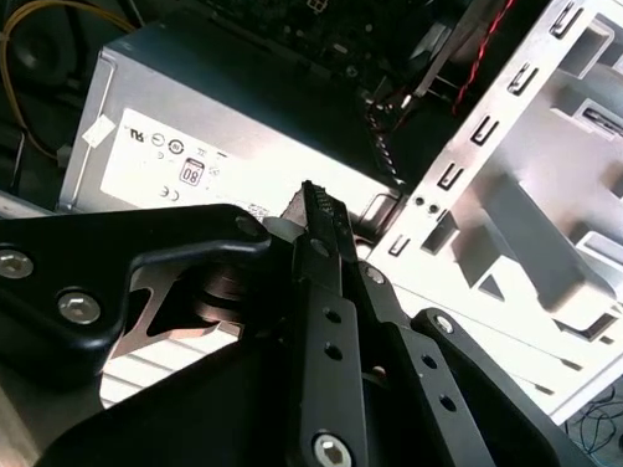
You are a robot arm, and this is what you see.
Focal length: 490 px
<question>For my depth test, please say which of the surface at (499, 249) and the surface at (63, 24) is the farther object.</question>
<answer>The surface at (499, 249)</answer>
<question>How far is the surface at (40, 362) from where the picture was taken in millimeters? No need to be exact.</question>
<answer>Around 69 millimeters</answer>
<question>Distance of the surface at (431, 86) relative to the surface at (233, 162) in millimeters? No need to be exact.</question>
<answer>Around 87 millimeters</answer>
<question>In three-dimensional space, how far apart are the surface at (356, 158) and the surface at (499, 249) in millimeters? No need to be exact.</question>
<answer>Around 203 millimeters</answer>
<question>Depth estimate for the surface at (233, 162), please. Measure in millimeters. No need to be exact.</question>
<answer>Around 213 millimeters</answer>
